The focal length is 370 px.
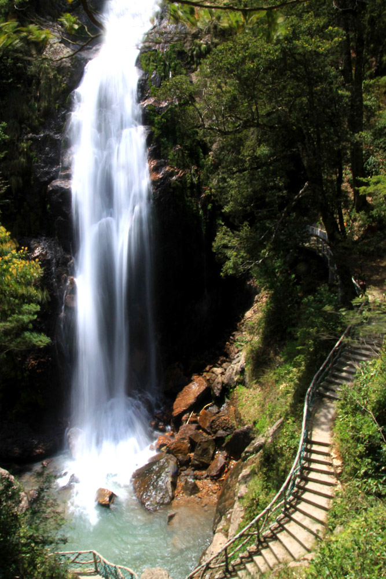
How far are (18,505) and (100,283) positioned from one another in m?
9.64

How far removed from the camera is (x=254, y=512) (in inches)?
332

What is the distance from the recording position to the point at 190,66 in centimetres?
1944

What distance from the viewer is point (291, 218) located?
11.4 meters

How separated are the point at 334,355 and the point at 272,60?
7.97 metres

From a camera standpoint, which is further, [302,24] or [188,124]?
[188,124]

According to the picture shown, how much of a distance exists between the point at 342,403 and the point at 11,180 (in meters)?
15.6

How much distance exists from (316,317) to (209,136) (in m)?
7.15

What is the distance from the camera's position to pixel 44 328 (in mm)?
14867

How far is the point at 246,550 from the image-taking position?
7.31m

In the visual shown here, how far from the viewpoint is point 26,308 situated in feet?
30.6

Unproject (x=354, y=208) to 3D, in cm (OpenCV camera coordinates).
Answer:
(629, -317, 1448)

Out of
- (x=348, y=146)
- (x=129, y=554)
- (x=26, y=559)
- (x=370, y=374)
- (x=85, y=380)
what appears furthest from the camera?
(x=85, y=380)

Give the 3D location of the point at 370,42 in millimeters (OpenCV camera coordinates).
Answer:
(8088, -11272, 16984)

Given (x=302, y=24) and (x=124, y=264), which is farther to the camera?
(x=124, y=264)

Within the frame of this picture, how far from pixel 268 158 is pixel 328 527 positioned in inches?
408

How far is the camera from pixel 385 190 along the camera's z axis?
794cm

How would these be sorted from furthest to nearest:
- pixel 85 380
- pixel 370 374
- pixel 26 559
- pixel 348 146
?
pixel 85 380
pixel 348 146
pixel 370 374
pixel 26 559

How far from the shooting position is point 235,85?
10406 millimetres

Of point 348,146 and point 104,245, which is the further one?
point 104,245

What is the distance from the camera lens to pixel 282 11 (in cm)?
995

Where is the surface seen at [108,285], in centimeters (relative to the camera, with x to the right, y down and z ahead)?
(-348, -18, 1532)

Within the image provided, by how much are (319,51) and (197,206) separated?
26.0ft
